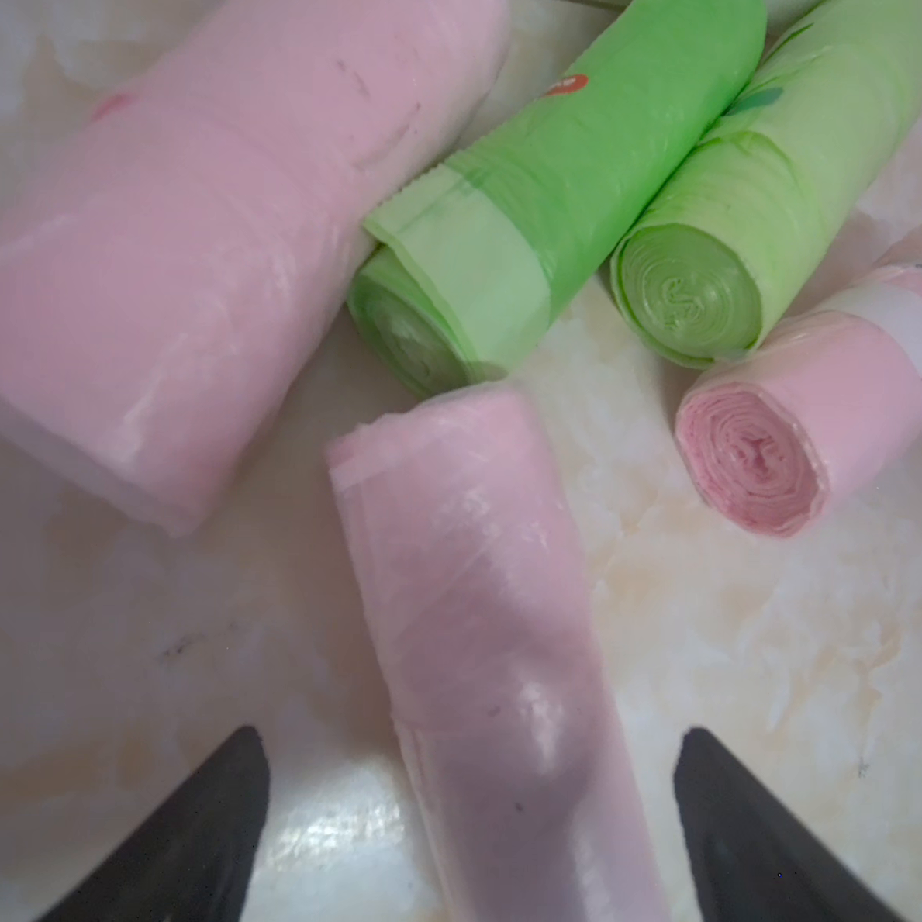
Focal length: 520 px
If the end effector should aim straight at the pale pink roll at (794, 425), what in-plane move is needed?
[A] left 84 mm, then down 34 mm [B] right 84 mm, then down 34 mm [C] left 84 mm, then up 34 mm [D] right 84 mm, then up 34 mm
Answer: D
fingertips to the pink trash-bag roll at (122, 321), forward component along the gripper's axis only?
[A] 20 mm [B] 9 mm
Answer: A
Give the lateral move that would center the gripper on the pink trash-bag roll at (122, 321).
[A] right 54 mm [B] left 54 mm
Answer: B
Would the pale pink roll at (794, 425) remain out ahead of the end effector after it moves 100 mm forward?
[A] No [B] Yes
Answer: A
on the wrist cam picture how far up or down is the pink trash-bag roll at (122, 321) from where the fingers aim
[A] up 69 mm [B] down 69 mm
Answer: A
